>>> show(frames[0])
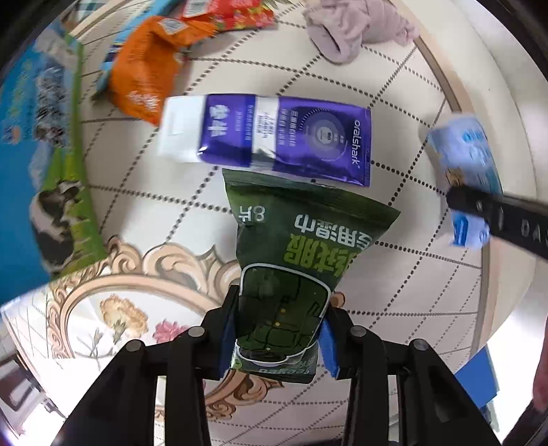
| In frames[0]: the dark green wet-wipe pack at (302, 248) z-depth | 8.6 centimetres |
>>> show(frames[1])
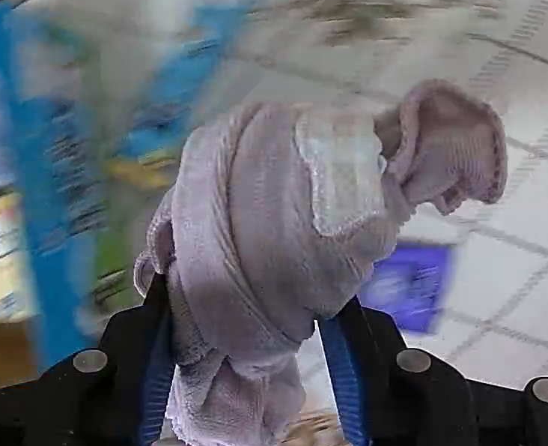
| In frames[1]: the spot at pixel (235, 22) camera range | 28.0 centimetres |
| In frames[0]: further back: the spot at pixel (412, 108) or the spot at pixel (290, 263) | The spot at pixel (412, 108) |
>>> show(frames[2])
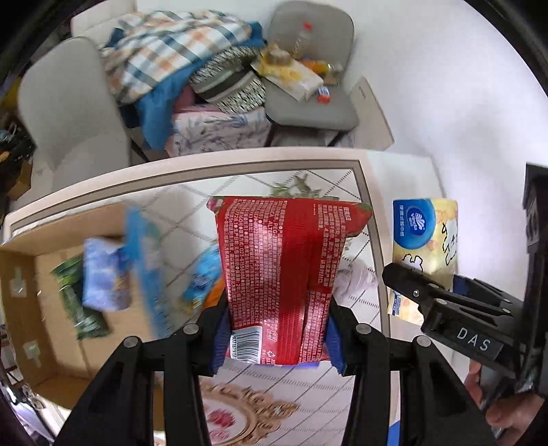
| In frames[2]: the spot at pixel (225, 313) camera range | 9.0 centimetres |
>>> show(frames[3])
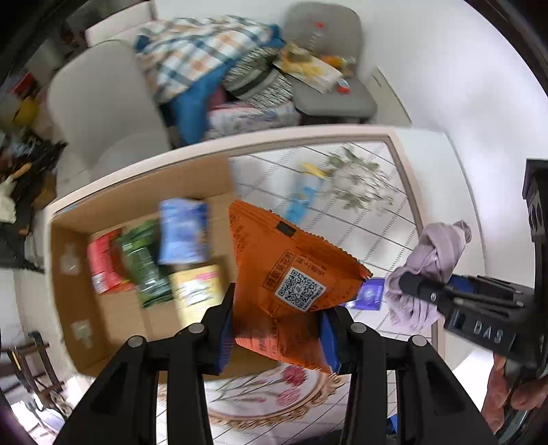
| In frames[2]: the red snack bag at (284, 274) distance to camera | 8.6 centimetres |
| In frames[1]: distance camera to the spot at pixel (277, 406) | 12.8 centimetres |
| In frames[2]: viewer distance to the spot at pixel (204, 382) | 24.7 centimetres |
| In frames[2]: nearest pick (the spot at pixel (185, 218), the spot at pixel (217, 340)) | The spot at pixel (217, 340) |
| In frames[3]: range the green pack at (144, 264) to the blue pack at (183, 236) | 7.4 centimetres |
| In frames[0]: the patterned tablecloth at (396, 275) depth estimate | 19.1 centimetres |
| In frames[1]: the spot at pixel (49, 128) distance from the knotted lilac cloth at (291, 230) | 21.3 centimetres |
